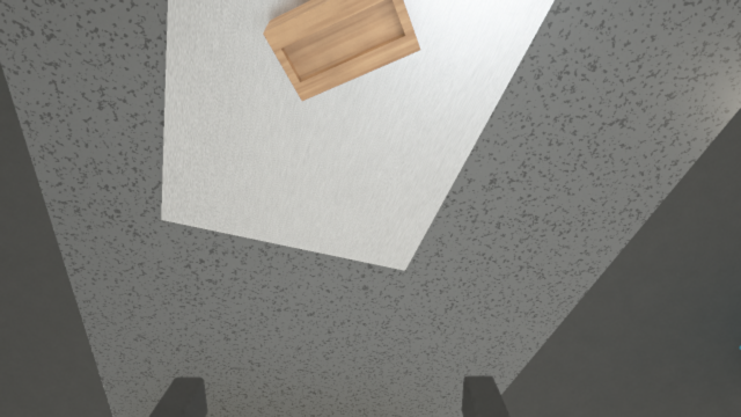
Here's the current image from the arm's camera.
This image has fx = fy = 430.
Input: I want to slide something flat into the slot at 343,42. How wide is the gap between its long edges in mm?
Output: 32
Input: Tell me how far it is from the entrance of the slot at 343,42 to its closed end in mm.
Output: 8
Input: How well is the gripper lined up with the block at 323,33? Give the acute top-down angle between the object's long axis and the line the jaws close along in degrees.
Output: 23
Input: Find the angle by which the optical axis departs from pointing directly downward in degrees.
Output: 39
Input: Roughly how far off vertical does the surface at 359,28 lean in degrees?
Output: 90
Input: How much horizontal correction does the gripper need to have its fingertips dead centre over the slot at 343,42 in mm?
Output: 6
